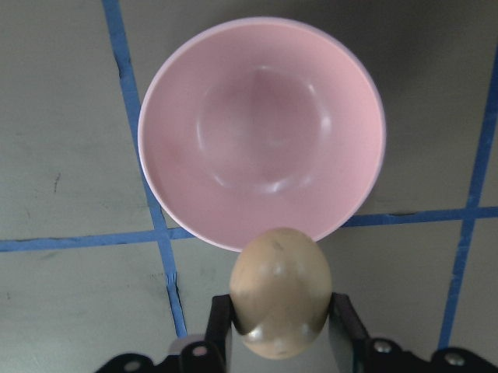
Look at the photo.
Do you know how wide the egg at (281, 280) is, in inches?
1.7 inches, roughly.
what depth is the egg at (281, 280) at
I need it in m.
About 0.143 metres.
